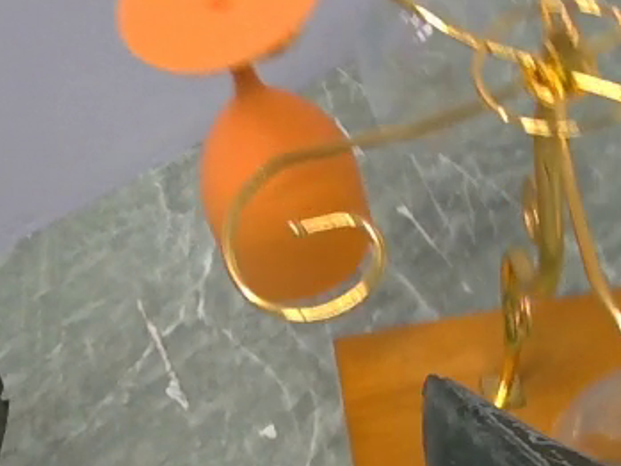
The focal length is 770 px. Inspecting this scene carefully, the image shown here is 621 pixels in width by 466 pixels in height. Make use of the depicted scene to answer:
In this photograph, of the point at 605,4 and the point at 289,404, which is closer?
the point at 289,404

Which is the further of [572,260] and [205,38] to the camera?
[572,260]

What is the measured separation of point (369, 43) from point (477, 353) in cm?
32.1

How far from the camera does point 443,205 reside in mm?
624

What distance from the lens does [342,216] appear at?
14.76 inches

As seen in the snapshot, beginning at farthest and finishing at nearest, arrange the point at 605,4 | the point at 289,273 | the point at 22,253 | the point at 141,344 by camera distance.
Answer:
the point at 605,4 > the point at 22,253 > the point at 141,344 > the point at 289,273

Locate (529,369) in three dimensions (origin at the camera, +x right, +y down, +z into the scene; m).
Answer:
(0.145, 0.092, 0.523)

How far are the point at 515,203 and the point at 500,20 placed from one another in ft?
0.625

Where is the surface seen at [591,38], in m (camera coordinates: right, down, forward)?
(0.237, -0.164, 0.692)

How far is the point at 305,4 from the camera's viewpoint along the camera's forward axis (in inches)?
10.76

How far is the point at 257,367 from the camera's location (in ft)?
1.876

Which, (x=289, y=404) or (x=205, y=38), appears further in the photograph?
(x=289, y=404)

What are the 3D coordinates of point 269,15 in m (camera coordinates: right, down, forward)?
(-0.015, -0.075, 0.275)

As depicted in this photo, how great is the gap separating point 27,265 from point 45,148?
4.18 inches

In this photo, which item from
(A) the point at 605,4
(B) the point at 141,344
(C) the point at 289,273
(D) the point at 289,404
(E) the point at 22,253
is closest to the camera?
(C) the point at 289,273

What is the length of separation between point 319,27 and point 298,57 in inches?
1.25

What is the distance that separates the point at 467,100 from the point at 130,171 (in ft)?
0.975

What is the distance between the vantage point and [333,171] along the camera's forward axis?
0.355 metres

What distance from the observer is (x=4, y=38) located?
0.538 metres

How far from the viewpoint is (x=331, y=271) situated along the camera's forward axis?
392mm

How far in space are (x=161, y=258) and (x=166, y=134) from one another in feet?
0.378

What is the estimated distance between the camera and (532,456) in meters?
0.101

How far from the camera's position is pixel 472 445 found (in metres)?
0.116
